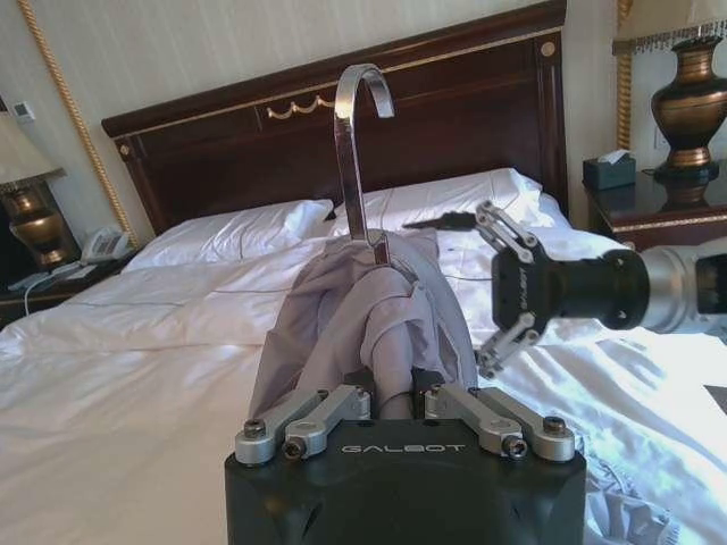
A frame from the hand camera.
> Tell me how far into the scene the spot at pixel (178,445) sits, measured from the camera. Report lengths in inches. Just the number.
30.3
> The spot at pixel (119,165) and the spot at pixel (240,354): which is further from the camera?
spot at pixel (119,165)
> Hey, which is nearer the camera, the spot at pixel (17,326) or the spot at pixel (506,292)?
spot at pixel (506,292)
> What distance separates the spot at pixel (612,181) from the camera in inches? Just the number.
58.5
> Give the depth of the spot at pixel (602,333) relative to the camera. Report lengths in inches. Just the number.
30.1
